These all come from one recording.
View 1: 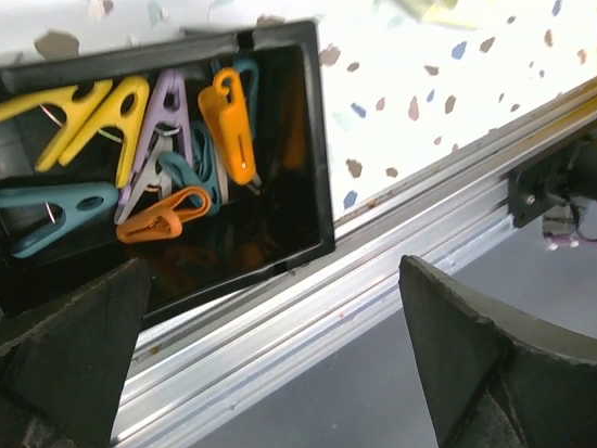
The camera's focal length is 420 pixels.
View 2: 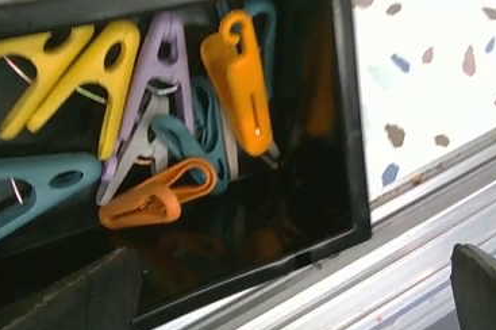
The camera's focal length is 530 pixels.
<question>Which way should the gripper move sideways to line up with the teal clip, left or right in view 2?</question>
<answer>left</answer>
